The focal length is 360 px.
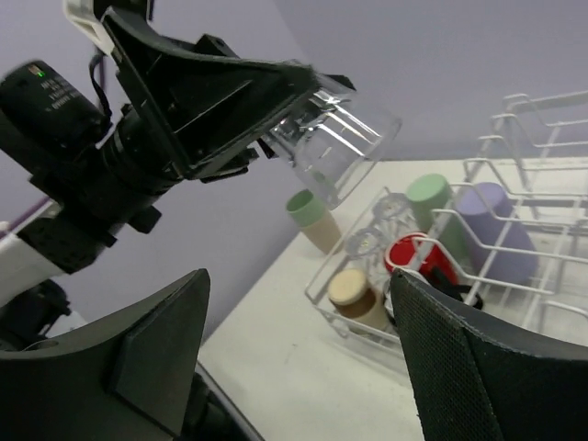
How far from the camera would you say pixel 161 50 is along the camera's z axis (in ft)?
0.599

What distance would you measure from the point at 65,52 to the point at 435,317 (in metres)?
0.824

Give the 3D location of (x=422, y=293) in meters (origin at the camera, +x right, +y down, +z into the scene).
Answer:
(0.037, 0.021, 0.112)

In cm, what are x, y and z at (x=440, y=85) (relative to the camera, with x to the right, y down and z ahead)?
(29.5, -29.7, 76.0)

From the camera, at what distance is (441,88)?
76.2 cm

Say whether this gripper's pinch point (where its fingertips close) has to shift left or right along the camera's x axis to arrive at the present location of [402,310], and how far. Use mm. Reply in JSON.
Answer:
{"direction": "right", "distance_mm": 38}

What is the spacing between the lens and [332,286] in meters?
0.553

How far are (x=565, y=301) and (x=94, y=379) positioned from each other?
0.566m

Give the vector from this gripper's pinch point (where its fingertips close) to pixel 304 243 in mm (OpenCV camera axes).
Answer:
(10, 27, 775)

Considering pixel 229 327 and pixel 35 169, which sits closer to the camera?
pixel 35 169

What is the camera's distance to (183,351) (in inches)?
4.52

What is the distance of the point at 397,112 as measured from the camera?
2.930ft

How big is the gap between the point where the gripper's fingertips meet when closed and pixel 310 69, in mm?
93

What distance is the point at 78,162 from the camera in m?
0.253

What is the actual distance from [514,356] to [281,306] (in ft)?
2.476

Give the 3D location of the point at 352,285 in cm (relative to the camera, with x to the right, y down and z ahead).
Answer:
(7.4, 8.6, 52.8)

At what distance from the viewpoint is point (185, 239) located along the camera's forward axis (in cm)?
83.9

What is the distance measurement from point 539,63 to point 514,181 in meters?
0.204

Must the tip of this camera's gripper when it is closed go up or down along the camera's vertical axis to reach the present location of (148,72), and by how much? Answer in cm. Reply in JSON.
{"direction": "up", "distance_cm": 10.0}

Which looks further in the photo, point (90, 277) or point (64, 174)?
point (90, 277)

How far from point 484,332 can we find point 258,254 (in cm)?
89.3

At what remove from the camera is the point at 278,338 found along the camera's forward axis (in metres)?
0.726

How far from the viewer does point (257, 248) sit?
956mm

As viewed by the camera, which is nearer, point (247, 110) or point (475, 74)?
point (247, 110)

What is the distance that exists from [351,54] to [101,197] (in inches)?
29.77

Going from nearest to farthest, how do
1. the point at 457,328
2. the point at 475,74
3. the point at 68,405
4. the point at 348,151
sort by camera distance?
1. the point at 68,405
2. the point at 457,328
3. the point at 348,151
4. the point at 475,74

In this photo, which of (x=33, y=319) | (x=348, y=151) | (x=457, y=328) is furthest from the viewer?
(x=33, y=319)
